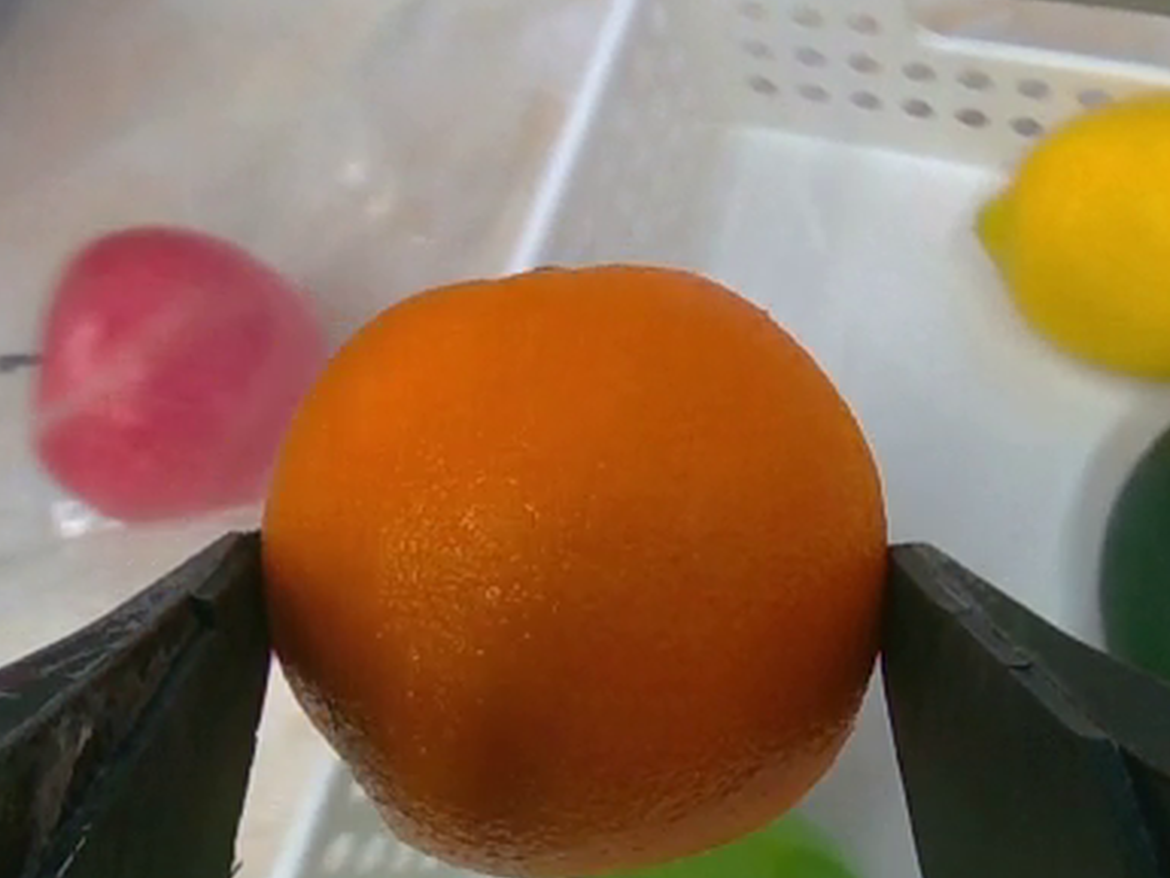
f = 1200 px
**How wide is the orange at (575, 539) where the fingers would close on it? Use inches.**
2.7

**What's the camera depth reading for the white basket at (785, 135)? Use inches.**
14.0

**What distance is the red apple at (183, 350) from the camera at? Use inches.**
11.5

